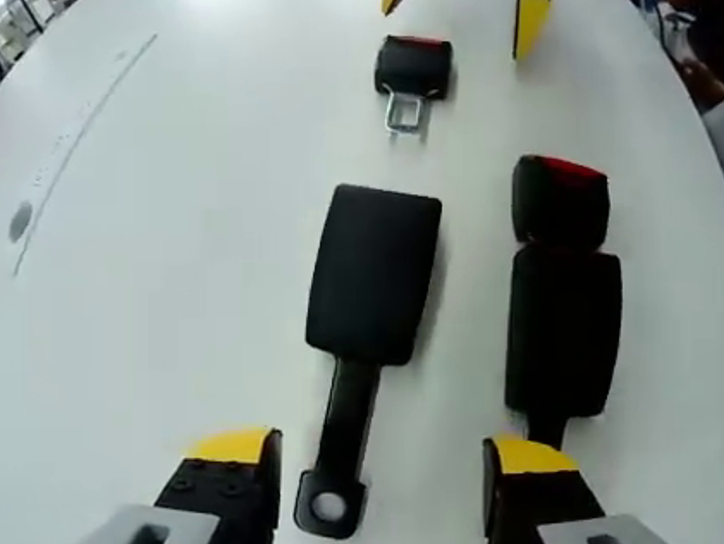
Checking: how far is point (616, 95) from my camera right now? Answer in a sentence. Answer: The estimated depth of point (616, 95) from the camera is 0.213 m.
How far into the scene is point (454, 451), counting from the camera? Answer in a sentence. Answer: Point (454, 451) lies at roughly 0.144 m from the camera.
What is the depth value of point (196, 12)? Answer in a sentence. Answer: The depth of point (196, 12) is 0.291 m.
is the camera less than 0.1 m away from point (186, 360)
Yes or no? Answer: no
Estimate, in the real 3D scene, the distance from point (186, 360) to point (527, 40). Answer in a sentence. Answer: In the real scene, point (186, 360) and point (527, 40) are separated by 0.286 m, point to point.
